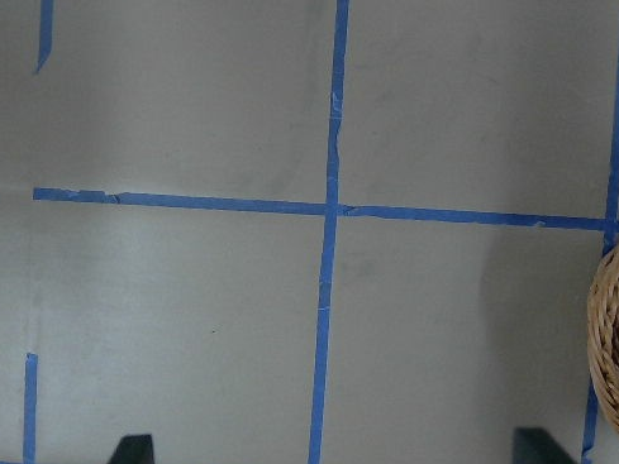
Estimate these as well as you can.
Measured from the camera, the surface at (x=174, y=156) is 48.8 cm away.
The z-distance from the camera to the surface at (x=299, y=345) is 50.3 cm.
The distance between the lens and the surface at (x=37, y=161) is 48.3 cm.
